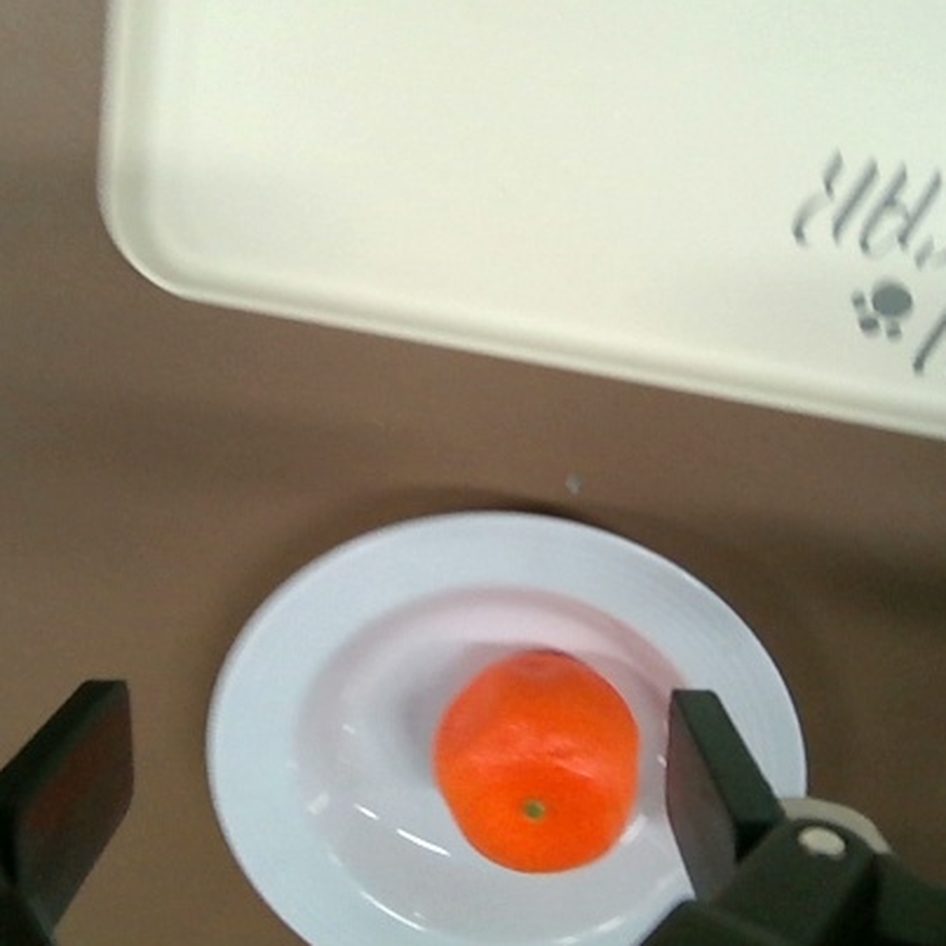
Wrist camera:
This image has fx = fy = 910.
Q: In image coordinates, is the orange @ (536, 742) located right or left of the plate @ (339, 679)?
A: right
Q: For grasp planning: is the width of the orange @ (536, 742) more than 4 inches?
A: no
